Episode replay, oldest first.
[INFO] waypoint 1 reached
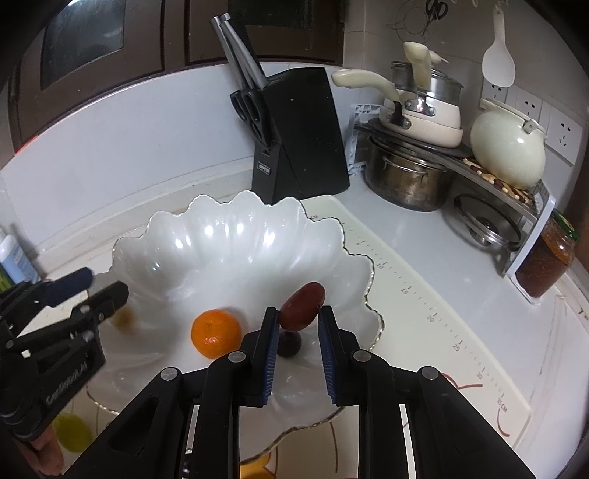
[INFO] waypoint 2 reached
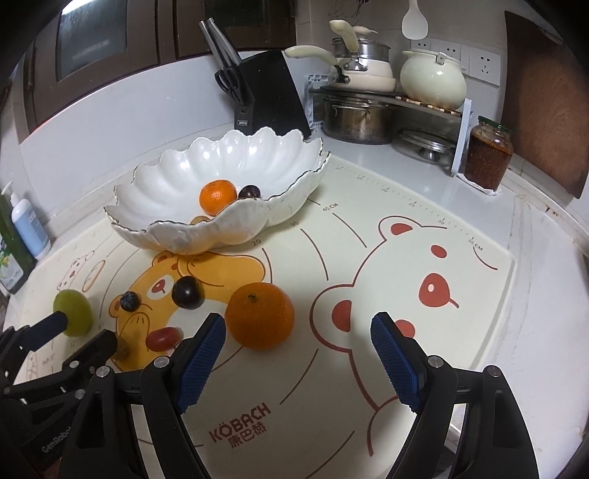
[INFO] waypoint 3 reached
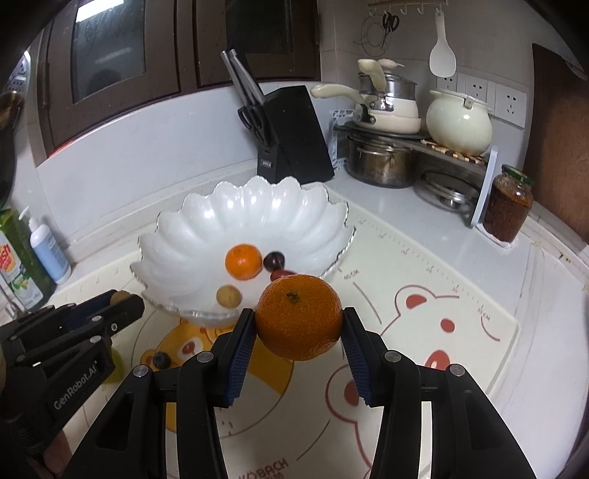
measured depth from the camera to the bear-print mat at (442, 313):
9.0 inches
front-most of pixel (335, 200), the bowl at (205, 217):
The bowl at (205, 217)
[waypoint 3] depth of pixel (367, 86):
15.9 inches
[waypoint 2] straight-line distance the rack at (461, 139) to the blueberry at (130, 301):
21.2 inches
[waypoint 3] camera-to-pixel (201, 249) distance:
13.1 inches
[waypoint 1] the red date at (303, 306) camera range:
4.7 inches
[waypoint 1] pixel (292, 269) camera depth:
10.2 inches
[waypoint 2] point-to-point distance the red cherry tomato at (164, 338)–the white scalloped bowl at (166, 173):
10.9 inches
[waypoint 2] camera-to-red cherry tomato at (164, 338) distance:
5.5 inches
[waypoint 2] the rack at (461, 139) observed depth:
11.7 inches
